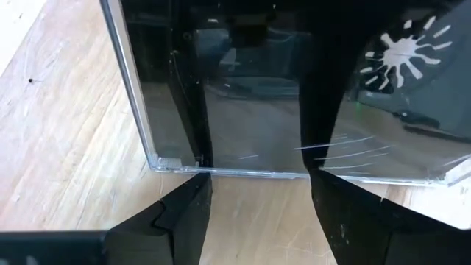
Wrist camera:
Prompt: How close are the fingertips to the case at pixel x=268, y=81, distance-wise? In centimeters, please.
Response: 5.6 cm

